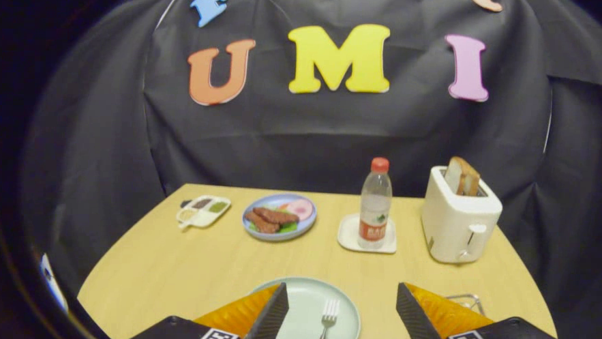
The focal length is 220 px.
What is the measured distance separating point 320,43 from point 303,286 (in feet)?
2.719

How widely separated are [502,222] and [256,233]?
0.956 metres

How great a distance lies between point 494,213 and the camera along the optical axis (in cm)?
26.7

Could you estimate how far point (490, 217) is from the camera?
271 mm

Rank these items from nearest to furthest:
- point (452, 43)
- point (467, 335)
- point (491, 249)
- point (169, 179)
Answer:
1. point (467, 335)
2. point (491, 249)
3. point (452, 43)
4. point (169, 179)

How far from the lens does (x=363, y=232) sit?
434 mm

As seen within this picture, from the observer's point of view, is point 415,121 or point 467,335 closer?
point 467,335

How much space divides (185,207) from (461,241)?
779 mm

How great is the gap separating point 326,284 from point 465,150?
710 millimetres

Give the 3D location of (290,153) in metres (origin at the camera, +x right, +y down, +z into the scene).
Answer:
(-0.043, -0.069, 0.837)

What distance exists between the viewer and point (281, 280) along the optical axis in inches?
13.96

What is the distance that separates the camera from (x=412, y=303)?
91 millimetres

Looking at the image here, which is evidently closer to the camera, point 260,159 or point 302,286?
point 302,286

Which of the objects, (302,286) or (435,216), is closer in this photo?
(302,286)

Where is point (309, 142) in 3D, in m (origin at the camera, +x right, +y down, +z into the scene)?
(0.030, -0.112, 0.802)

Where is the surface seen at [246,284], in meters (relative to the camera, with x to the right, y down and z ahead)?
(-0.123, 0.256, 0.377)

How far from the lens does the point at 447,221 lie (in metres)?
0.325

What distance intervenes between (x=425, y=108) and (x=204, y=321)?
2.625 ft

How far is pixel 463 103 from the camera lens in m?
0.580

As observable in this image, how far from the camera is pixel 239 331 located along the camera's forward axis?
73mm

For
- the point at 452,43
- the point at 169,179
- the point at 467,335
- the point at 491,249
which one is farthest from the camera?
the point at 169,179

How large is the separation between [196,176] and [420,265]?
1012 mm

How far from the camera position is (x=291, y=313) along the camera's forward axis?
0.297 meters
